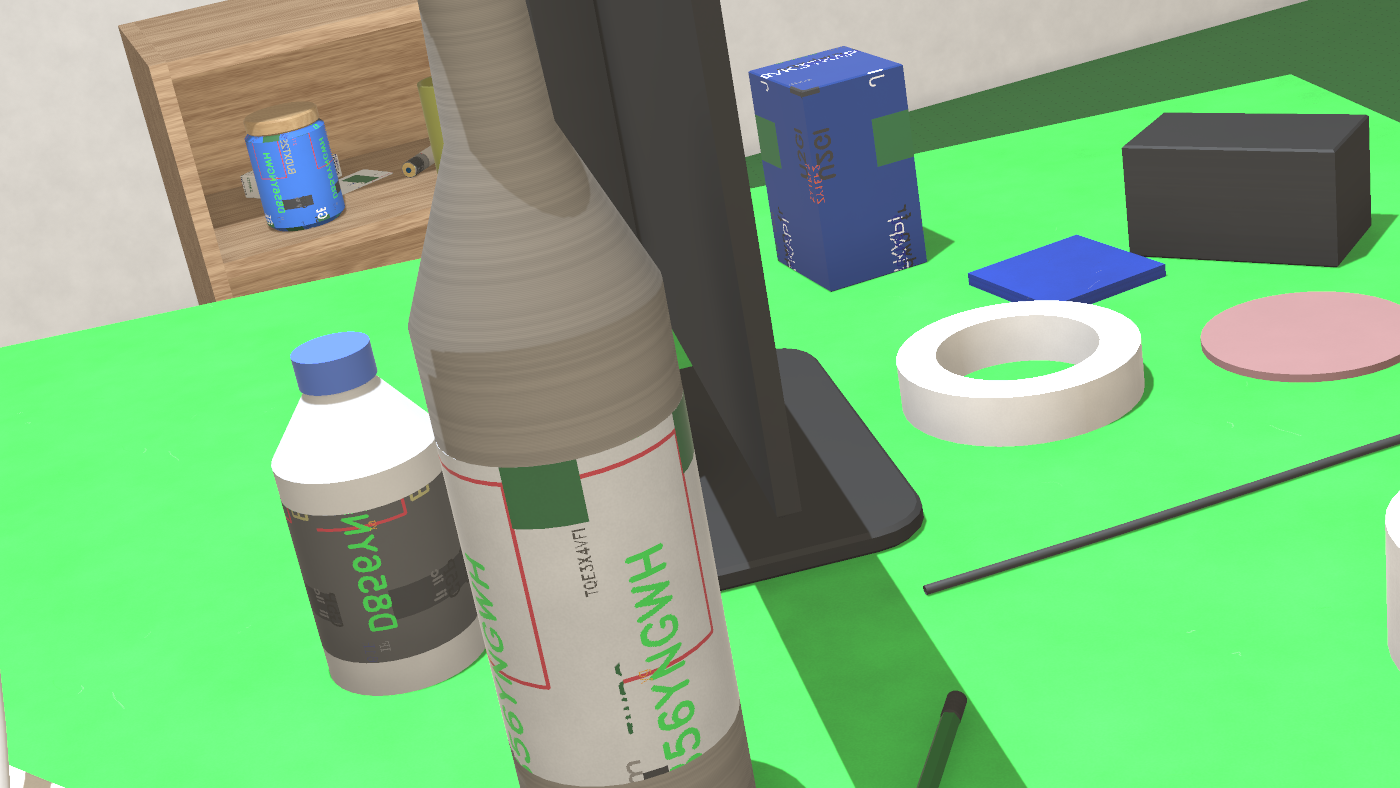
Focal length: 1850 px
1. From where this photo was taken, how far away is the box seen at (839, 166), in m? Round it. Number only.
1.01
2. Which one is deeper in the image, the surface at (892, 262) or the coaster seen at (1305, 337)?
surface at (892, 262)
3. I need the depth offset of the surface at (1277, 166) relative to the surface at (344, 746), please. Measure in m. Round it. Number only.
0.26
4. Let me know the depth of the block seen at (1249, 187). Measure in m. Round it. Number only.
0.96
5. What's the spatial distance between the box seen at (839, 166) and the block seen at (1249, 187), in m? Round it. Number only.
0.22
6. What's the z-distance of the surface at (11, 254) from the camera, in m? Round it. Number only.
3.62
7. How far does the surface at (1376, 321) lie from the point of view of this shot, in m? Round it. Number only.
0.87
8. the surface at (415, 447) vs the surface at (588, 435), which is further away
surface at (415, 447)
